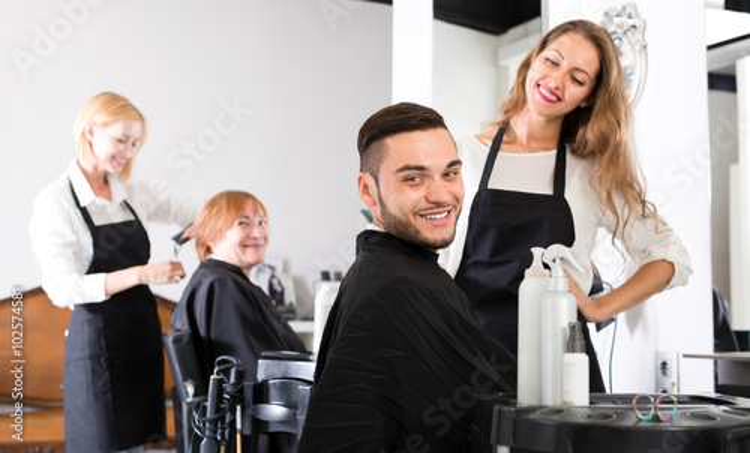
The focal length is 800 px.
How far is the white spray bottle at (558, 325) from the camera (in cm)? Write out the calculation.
Opposite edges: (562, 245), (554, 406)
Real span ~ 22.4 cm
Span in the image = sqrt((562 - 554)**2 + (406 - 245)**2) = 161 px
Depth = focal length * real span / span in the image = 800 * 22.4 / 161 = 111.3 cm
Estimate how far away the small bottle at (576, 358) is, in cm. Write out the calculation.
Opposite edges: (576, 321), (575, 406)
Real span ~ 11.4 cm
Span in the image = sqrt((576 - 575)**2 + (406 - 321)**2) = 85 px
Depth = focal length * real span / span in the image = 800 * 11.4 / 85 = 107.3 cm
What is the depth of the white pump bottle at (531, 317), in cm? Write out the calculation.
Opposite edges: (535, 247), (525, 406)
Real span ~ 23.0 cm
Span in the image = sqrt((535 - 525)**2 + (406 - 247)**2) = 159 px
Depth = focal length * real span / span in the image = 800 * 23.0 / 159 = 115.7 cm
